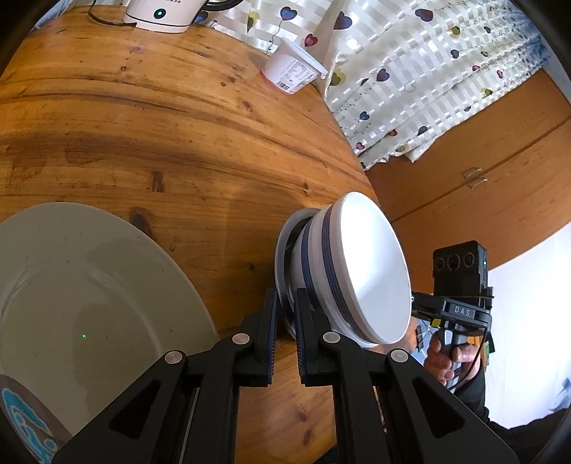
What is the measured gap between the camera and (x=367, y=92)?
2.331 feet

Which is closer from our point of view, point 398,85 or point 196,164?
point 196,164

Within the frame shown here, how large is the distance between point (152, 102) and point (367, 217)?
0.725ft

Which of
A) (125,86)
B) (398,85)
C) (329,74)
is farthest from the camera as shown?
(398,85)

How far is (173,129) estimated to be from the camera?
161 mm

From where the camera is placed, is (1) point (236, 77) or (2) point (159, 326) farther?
(1) point (236, 77)

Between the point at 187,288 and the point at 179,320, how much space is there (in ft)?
0.053

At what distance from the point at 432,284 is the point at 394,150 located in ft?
2.163

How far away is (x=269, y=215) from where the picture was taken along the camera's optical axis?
20.2 centimetres

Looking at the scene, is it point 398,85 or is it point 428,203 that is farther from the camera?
point 428,203

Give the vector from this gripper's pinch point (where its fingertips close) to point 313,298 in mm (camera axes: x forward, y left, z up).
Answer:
(-9, -17, 1)

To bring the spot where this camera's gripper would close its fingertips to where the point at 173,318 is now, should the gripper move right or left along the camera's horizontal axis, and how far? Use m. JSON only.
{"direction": "left", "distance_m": 0.051}

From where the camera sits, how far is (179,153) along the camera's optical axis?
0.519 feet

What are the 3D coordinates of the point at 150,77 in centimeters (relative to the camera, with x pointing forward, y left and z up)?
(15.8, 14.7, 17.8)

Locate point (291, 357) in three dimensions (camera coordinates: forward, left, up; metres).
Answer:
(0.156, -0.006, -0.094)

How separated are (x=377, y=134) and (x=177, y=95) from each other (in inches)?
37.29

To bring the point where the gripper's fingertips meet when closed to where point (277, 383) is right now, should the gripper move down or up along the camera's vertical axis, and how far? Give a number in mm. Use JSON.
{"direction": "down", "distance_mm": 73}

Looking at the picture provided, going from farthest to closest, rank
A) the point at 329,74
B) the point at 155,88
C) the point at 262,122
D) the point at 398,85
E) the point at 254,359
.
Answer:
1. the point at 398,85
2. the point at 329,74
3. the point at 262,122
4. the point at 155,88
5. the point at 254,359

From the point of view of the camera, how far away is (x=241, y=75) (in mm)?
286

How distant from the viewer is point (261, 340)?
0.079m

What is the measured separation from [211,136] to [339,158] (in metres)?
0.275

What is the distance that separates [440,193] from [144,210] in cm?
109.3

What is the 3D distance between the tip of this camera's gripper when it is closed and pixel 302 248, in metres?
0.031

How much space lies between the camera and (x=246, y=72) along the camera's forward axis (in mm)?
303

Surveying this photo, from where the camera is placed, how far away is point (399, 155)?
2.977 feet

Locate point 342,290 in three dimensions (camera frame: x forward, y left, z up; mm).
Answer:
(112, -31, -28)

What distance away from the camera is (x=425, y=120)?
721 millimetres
